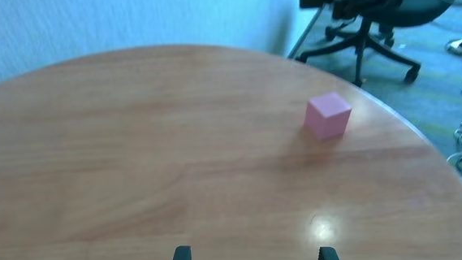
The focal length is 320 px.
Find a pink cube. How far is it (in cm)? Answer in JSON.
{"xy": [328, 111], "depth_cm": 29.5}
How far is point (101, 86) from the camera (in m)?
0.389
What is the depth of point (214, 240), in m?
0.247
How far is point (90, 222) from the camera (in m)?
0.261
